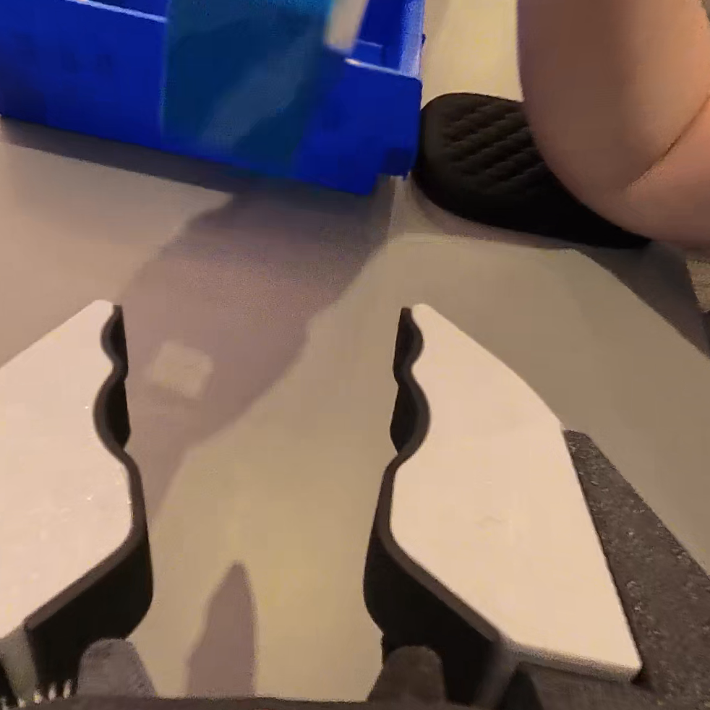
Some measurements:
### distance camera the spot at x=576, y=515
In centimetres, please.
8.3 centimetres

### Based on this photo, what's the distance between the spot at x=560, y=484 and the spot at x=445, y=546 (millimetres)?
22 millimetres

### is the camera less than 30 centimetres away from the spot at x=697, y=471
Nope

